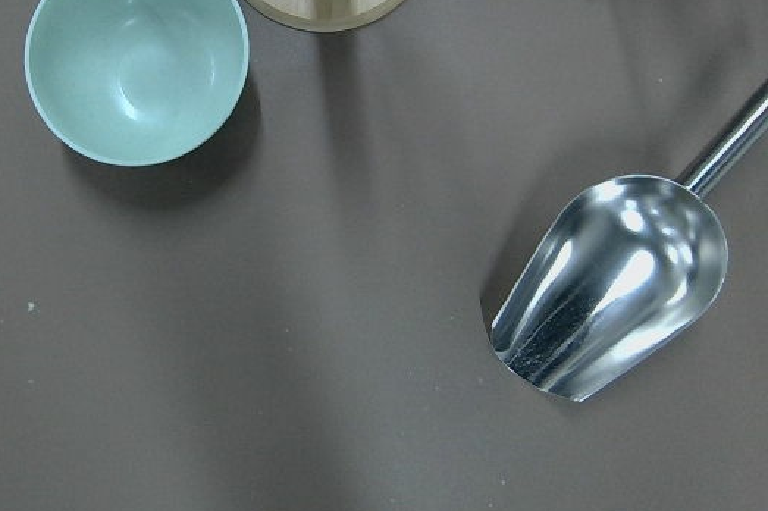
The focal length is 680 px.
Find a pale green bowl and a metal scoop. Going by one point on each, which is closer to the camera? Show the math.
Pale green bowl: pixel (137, 50), depth: about 44.8 cm
Metal scoop: pixel (629, 263), depth: about 40.5 cm
Compare the depths: 40.5 < 44.8
Closer: metal scoop
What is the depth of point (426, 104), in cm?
44.5
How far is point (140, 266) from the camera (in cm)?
44.8
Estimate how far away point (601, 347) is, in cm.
40.4
